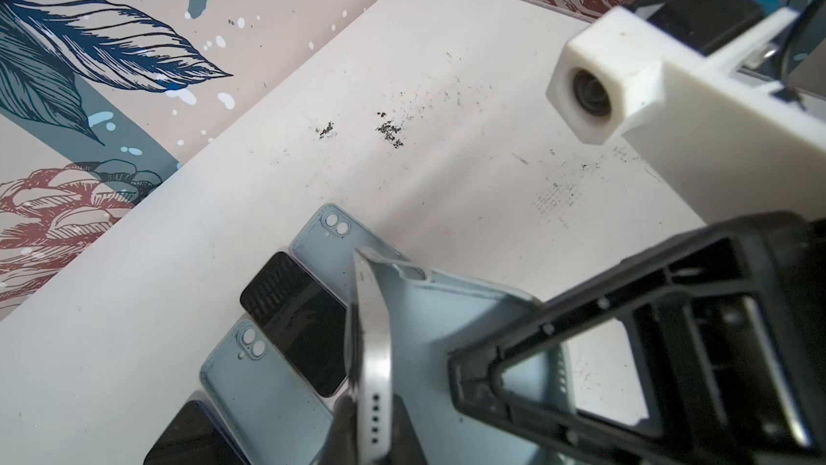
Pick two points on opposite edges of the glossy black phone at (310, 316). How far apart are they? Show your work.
Physical size ≈ 7.3 cm
Opposite edges: (277, 347), (333, 296)
Size in pixels = √((333 - 277)² + (347 - 296)²) = 76 px
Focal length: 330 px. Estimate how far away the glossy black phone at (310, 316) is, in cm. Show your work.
Distance = focal length · physical size / size in pixels = 330 · 7.3 / 76 = 31.7 cm
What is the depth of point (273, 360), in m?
0.33
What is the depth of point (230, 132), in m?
0.51
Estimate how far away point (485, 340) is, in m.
0.10
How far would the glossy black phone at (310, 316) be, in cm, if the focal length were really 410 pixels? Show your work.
Distance = focal length · physical size / size in pixels = 410 · 7.3 / 76 = 39.4 cm
